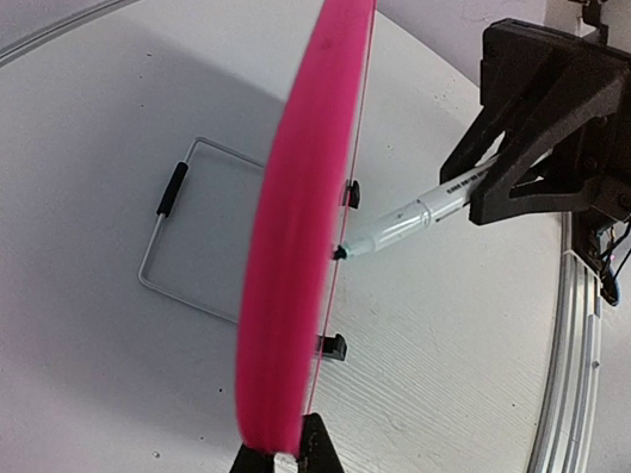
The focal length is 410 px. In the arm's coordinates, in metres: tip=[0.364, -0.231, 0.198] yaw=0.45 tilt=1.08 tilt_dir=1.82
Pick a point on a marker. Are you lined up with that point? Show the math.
Marker: pixel (434, 205)
Spot straight below the gripper: (193, 446)
Offset right in the image ~ 0.038 m
Offset up in the image ~ 0.062 m
Image right, in the arm's axes = (cos(yaw), sin(yaw)) = (cos(0.45), sin(0.45)) = (0.900, 0.435)
Image up, in the arm's axes = (-sin(yaw), cos(yaw)) = (-0.435, 0.900)
Move = offset right * image right + offset up * image up = 0.038 * (0.900, 0.435) + 0.062 * (-0.435, 0.900) = (0.007, 0.072) m
Target = tip + move = (0.364, -0.231) + (0.007, 0.072) = (0.371, -0.159) m
Length of the move = sqrt(0.007**2 + 0.072**2) = 0.072 m
Lined up (within 0.02 m)? 0.072 >= 0.02, so no
